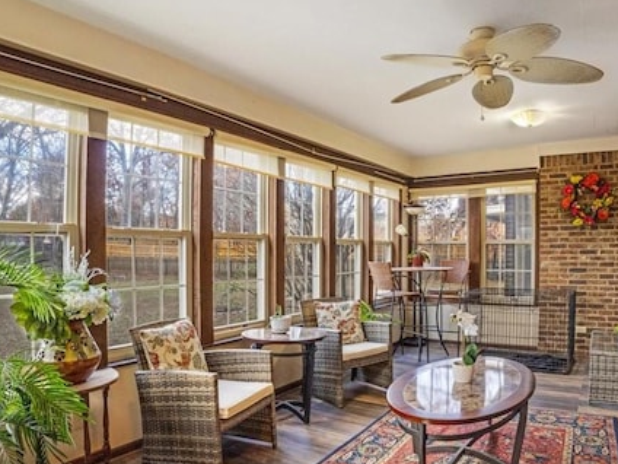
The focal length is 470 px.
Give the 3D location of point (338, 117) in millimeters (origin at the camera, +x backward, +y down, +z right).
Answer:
(-4534, -1086, 298)

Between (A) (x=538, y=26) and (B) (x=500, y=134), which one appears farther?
(B) (x=500, y=134)

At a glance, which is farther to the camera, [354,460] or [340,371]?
[340,371]

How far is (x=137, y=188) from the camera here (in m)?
3.25

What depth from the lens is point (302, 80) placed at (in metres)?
3.57

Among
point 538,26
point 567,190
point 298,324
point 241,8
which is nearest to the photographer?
point 538,26

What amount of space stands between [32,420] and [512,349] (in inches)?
200

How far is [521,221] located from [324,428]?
12.9 feet

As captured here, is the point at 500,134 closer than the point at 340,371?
No

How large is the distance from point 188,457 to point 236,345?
1236 mm

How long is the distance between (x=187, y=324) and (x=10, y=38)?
1.80m

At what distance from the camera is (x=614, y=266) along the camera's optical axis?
503cm

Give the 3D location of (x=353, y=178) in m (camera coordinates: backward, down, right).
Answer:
(-5.26, -0.59, 0.51)

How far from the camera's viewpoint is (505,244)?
19.3 feet

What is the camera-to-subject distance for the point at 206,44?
9.86 feet

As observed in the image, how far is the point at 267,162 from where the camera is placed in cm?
407

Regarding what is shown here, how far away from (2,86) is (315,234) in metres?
2.91

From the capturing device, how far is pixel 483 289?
582 cm

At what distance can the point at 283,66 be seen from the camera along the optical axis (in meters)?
3.30

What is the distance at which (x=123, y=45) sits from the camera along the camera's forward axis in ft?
9.84

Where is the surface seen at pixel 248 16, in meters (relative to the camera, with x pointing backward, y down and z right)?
(-2.63, -1.16, -0.32)

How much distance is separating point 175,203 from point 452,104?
7.97 feet

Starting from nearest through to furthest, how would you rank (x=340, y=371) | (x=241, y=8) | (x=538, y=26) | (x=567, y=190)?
(x=538, y=26), (x=241, y=8), (x=340, y=371), (x=567, y=190)
